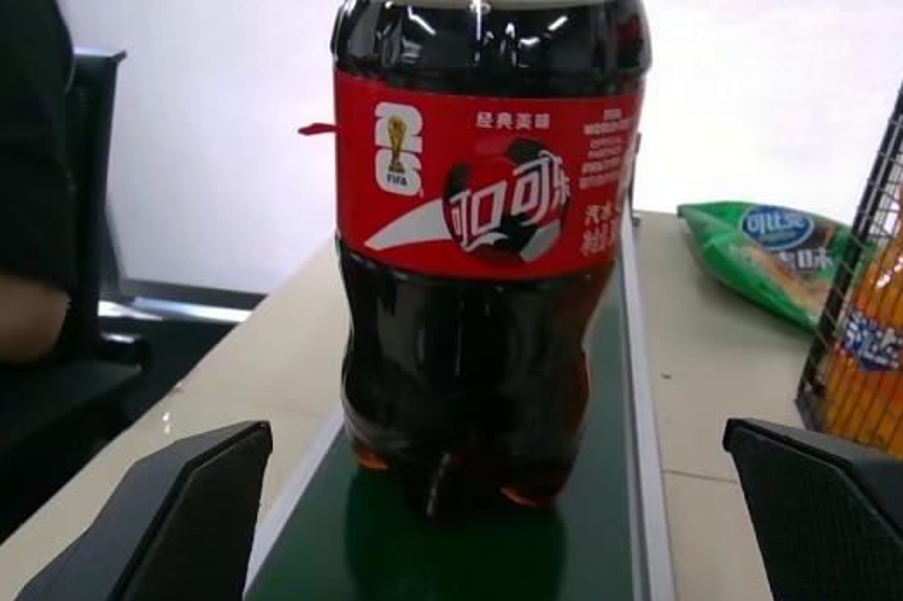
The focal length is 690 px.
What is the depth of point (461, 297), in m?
0.146
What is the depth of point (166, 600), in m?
0.065
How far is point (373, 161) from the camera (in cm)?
13.9
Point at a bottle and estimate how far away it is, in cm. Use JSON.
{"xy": [491, 73], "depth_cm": 12.2}
